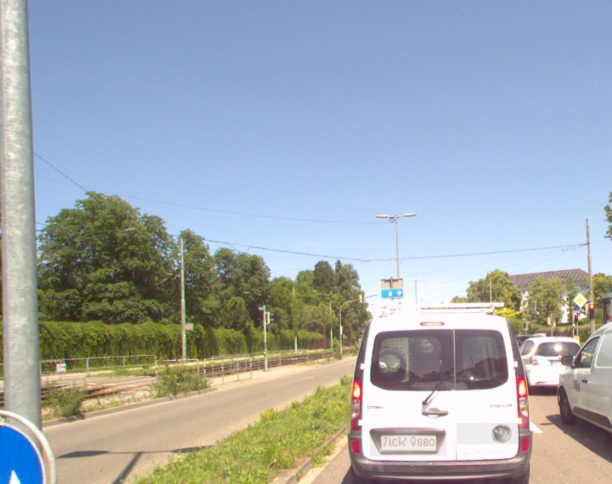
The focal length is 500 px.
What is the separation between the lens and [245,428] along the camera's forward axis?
8568 millimetres

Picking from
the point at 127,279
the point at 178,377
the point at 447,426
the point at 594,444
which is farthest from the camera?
the point at 127,279

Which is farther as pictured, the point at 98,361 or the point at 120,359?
the point at 120,359

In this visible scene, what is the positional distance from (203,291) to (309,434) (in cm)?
4382

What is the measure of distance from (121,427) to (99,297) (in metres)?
45.0

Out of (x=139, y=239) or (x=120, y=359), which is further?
(x=139, y=239)

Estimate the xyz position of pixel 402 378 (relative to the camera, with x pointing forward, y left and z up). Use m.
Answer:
(4.60, -0.92, -1.28)

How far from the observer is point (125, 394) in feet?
55.0

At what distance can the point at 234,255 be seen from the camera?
240 feet

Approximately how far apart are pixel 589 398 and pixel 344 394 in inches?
228

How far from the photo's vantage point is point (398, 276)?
2849 centimetres

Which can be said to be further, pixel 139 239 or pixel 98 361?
pixel 139 239

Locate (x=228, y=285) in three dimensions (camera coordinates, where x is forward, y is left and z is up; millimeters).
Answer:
(72096, 9759, -6229)

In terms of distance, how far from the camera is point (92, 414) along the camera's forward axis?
12.3m

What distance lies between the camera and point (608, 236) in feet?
119

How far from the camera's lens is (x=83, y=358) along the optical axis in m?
34.1

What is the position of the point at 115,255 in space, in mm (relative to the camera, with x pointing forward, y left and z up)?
(49528, 15896, -1633)

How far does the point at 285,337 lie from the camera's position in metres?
75.0

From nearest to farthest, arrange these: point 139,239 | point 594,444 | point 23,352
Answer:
point 594,444
point 23,352
point 139,239

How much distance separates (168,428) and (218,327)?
166ft

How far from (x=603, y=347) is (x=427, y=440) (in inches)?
142

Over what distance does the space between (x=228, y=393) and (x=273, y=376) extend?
7.71 m

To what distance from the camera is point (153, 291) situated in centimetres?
4916
